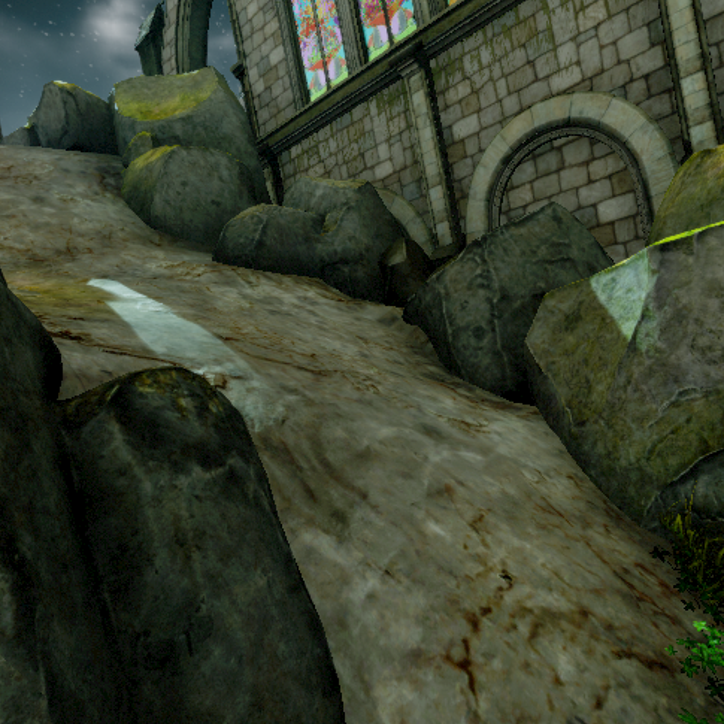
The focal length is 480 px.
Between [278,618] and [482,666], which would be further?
[482,666]

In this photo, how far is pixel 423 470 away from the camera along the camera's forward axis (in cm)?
365

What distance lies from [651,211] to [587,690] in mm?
8035

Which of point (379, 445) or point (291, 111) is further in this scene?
point (291, 111)

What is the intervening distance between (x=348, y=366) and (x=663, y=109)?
722cm

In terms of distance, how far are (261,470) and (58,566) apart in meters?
0.82

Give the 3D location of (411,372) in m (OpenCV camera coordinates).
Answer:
(0.66, 0.13, 6.14)

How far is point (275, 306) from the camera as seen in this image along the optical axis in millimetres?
6992

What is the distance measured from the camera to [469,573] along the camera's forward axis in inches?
114

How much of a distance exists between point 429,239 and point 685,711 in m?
9.74

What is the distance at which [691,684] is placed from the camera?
245 cm

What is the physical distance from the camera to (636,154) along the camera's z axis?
7.94 metres

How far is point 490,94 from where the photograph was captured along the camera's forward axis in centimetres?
965

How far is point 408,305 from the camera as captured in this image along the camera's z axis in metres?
7.83

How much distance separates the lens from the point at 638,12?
7.78 metres

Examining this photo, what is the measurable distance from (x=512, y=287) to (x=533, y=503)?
3.66 metres

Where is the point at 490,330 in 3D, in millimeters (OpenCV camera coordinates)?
(1772, -428, 6376)

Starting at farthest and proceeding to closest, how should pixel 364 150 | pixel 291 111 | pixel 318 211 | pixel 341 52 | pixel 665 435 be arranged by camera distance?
pixel 341 52, pixel 291 111, pixel 364 150, pixel 318 211, pixel 665 435

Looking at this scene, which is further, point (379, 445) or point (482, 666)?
point (379, 445)

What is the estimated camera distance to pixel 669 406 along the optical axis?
3.81 meters

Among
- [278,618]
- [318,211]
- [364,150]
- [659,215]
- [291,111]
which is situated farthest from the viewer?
[291,111]

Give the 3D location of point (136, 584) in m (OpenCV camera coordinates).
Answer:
(-0.70, 0.70, 1.57)

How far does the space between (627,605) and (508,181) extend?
8824 mm
